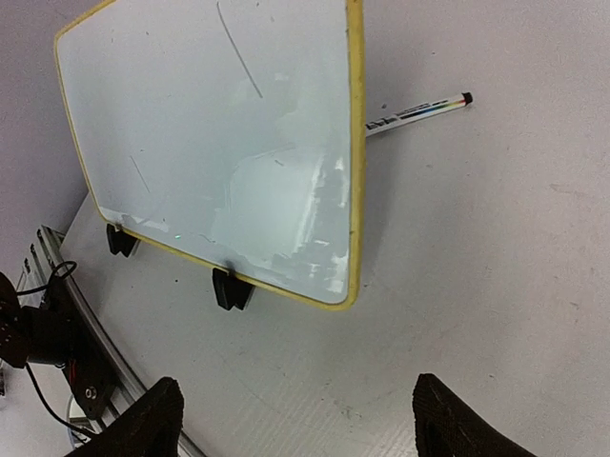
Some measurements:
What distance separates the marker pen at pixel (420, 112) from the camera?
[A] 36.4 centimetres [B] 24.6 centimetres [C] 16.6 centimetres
B
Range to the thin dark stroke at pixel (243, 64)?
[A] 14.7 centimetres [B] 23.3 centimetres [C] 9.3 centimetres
A
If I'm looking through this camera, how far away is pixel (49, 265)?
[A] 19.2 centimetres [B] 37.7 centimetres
B
